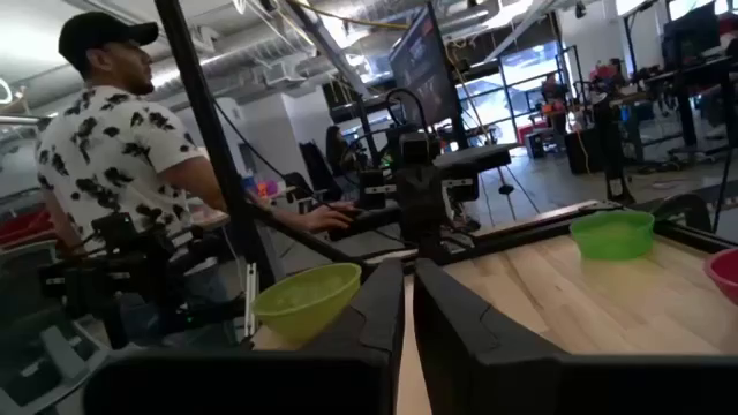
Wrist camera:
Q1. Please report the distance between the lens and point (526, 40). [meters] A rough figure will do.
A1. 5.1 meters

Q2. Estimate depth: point (558, 47). [meters] A rough figure will do.
A2. 4.9 meters

Q3. Roughly how far is point (317, 106) from point (404, 151) in the actual scene, in meters? A rough figure will do.
A3. 4.9 meters

Q4. So how far away from us is point (404, 151) in this picture, in meters? A rough figure will do.
A4. 0.6 meters

Q5. Need depth of point (39, 387) from the camera. [meters] A rough figure will do.
A5. 1.4 meters

Q6. Please tell me whether point (415, 54) or point (317, 106) is farther from the camera.
A6. point (317, 106)

Q7. Is distance camera to point (562, 362) smaller than 0.025 meters?
A7. no

